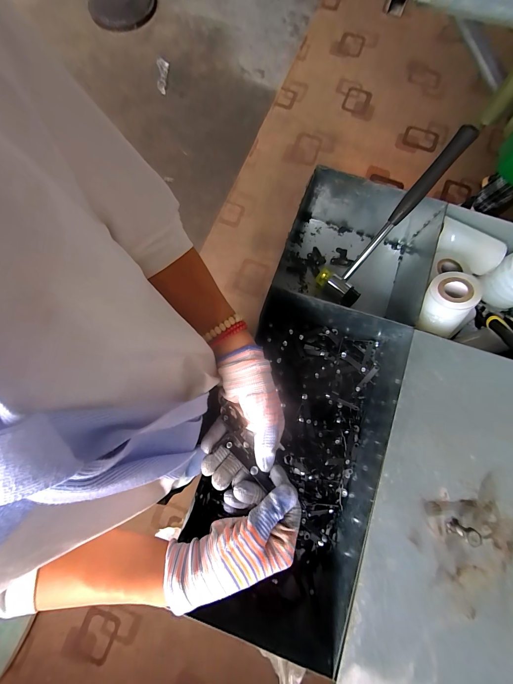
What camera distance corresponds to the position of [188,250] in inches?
12.30

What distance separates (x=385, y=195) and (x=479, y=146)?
1382 millimetres

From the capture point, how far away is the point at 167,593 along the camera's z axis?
229mm

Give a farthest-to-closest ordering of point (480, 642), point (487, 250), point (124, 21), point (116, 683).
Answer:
point (124, 21)
point (116, 683)
point (487, 250)
point (480, 642)

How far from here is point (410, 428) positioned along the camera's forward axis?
1.102 feet

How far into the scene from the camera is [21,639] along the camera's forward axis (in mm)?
1071

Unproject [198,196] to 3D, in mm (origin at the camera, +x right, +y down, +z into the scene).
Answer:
(-329, -830, 1589)

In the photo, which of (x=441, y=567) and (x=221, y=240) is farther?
(x=221, y=240)

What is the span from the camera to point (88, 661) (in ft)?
3.585

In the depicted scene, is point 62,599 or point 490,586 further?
point 490,586

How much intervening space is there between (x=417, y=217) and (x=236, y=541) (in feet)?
1.687

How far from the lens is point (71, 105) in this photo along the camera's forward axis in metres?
0.171

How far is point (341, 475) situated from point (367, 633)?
160mm

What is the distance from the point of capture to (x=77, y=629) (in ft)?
3.541

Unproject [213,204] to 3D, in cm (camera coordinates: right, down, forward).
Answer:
(-24.8, -78.9, 159.1)

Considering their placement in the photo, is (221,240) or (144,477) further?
(221,240)

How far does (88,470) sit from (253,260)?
54.40 inches

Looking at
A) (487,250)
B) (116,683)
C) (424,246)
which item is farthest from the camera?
(116,683)

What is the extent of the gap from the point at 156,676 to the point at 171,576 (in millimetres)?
1444

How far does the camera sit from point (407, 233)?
489mm

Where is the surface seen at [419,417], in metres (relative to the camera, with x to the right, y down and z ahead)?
(0.199, 0.092, 0.339)

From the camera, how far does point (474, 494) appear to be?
0.321m

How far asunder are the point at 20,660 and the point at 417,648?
1.613m
